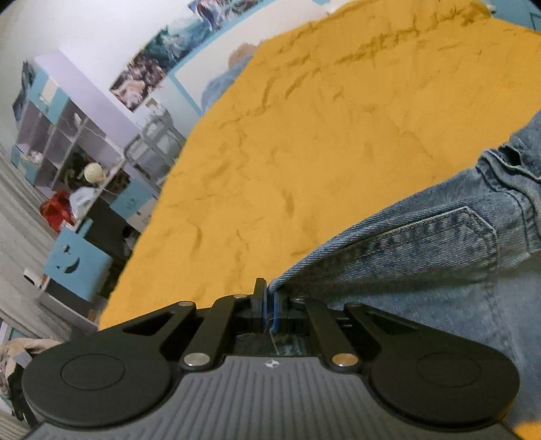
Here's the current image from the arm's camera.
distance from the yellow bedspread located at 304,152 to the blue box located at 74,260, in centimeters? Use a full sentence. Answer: The Euclidean distance from the yellow bedspread located at 304,152 to the blue box located at 74,260 measures 184.6 centimeters.
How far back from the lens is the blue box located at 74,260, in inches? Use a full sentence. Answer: From the viewpoint of this photo, the blue box located at 74,260 is 56.2 inches away.
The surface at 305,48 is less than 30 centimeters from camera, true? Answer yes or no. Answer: no
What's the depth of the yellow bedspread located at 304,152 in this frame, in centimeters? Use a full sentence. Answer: The yellow bedspread located at 304,152 lies at roughly 47.4 centimeters from the camera.
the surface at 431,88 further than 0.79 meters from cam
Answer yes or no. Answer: no
